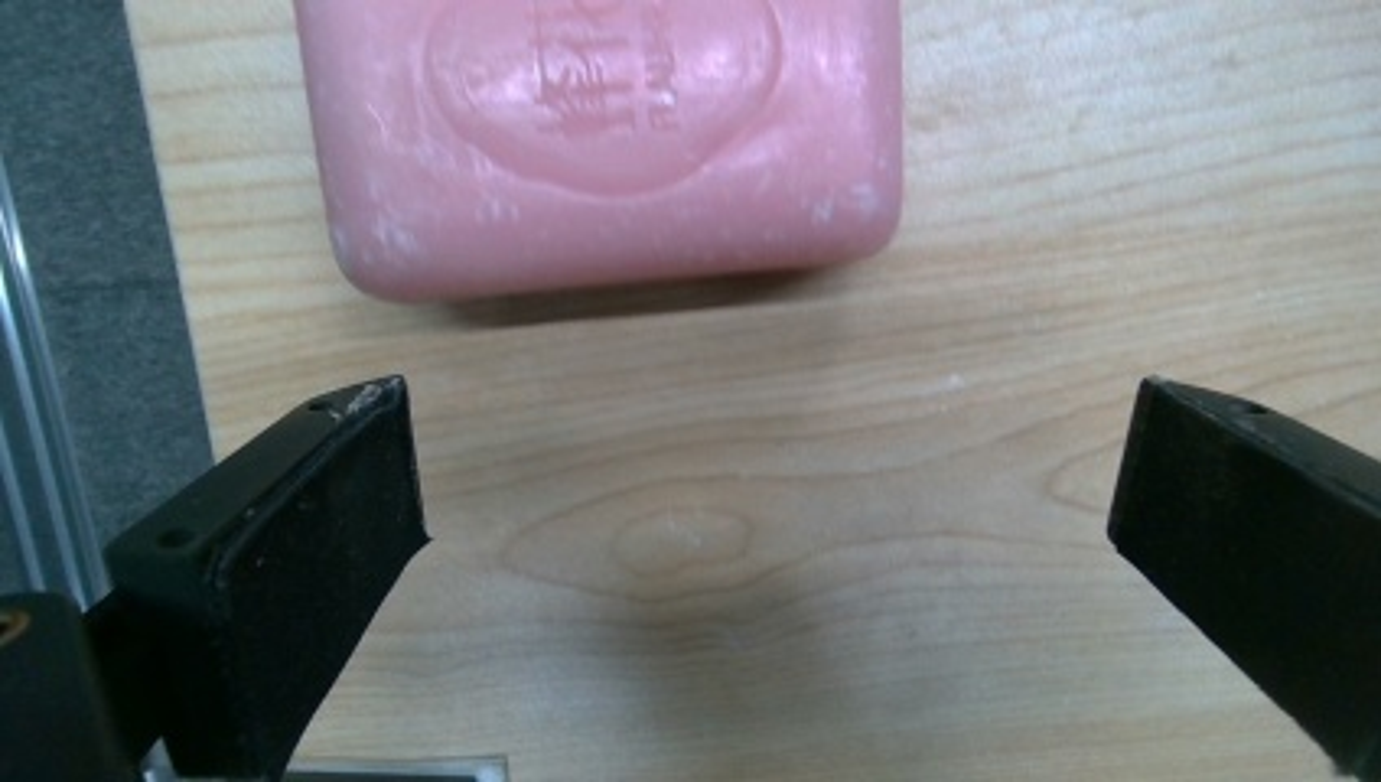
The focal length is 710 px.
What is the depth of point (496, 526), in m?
0.124
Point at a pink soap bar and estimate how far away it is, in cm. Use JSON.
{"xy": [604, 138], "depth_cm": 8.6}
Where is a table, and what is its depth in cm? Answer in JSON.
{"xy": [783, 490], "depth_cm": 12.4}
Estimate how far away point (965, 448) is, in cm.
12.4
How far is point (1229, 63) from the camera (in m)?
0.116
